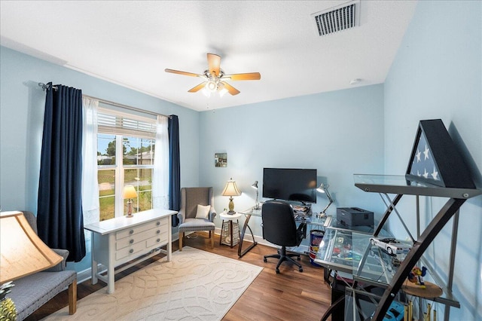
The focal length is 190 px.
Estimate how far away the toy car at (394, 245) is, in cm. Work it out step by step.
Edges: (370, 240), (411, 247)
Real span ≈ 24.0 cm
Span in pixels = √((411 − 370)² + (247 − 240)²) = 42 px
Depth = focal length × real span / span in pixels = 190 × 24.0 / 42 = 108.6 cm
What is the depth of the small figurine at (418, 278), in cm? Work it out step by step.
Edges: (422, 266), (422, 288)
Real span ≈ 9.7 cm
Span in pixels = 288 − 266 = 22 px
Depth = focal length × real span / span in pixels = 190 × 9.7 / 22 = 83.8 cm
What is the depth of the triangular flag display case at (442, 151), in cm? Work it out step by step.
Edges: (405, 175), (472, 176)
Real span ≈ 28.3 cm
Span in pixels = √((472 − 405)² + (176 − 175)²) = 67 px
Depth = focal length × real span / span in pixels = 190 × 28.3 / 67 = 80.3 cm
